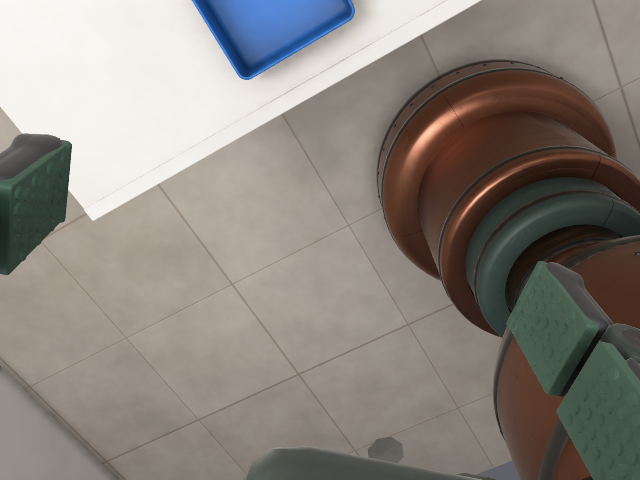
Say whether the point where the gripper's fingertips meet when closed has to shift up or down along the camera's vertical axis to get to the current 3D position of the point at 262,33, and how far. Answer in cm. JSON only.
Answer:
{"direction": "up", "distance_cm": 21.4}

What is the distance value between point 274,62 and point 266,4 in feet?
0.224

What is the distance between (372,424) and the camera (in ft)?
5.958

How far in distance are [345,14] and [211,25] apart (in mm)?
134

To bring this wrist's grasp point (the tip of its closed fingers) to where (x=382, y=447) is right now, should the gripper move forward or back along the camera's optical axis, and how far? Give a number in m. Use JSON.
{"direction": "back", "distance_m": 0.136}

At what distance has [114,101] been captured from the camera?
63.2 cm

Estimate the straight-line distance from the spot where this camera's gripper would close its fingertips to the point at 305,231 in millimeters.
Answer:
1336

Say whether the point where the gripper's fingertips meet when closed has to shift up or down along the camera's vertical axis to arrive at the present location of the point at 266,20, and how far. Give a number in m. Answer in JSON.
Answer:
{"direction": "up", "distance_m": 0.225}

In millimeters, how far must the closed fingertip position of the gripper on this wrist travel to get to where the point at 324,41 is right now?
481

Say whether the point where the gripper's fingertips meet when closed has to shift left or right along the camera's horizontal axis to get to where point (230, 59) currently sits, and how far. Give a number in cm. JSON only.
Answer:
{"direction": "left", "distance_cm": 8.4}

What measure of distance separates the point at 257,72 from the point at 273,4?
0.076m

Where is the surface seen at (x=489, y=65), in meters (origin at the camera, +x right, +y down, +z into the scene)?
(0.365, -0.375, 1.245)

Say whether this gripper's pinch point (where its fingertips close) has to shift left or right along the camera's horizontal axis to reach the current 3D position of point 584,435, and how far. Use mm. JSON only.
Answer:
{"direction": "right", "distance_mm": 67}

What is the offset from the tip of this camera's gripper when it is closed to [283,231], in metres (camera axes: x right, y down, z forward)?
(-0.091, -0.022, 1.334)

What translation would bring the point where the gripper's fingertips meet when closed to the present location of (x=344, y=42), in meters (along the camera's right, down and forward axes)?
(0.029, -0.207, 0.435)

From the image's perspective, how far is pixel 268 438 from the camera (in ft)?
6.027

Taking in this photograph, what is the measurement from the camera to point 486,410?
179.6cm

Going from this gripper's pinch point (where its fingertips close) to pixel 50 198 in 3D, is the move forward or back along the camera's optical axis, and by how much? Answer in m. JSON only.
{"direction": "back", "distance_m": 0.022}

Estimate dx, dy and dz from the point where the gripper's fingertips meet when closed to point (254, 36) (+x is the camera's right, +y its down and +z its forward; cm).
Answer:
(-6.4, -21.1, 42.8)

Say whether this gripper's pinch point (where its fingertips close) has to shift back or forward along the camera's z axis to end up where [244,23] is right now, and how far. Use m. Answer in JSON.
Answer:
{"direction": "forward", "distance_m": 0.422}
